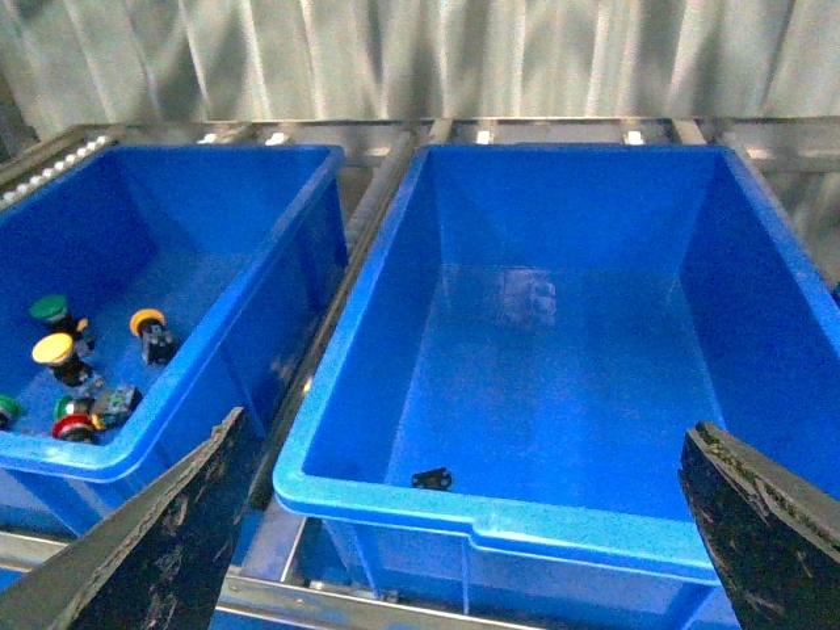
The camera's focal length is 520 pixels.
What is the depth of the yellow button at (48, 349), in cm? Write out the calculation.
True size ≈ 4.1 cm
Edge pixels: (33, 349), (71, 349)
Apparent size = 71 - 33 = 38 px
Distance from the camera = focal length · true size / apparent size = 520 · 4.1 / 38 = 56.1 cm
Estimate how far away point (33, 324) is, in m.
0.604
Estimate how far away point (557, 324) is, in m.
0.638
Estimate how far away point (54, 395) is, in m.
0.572
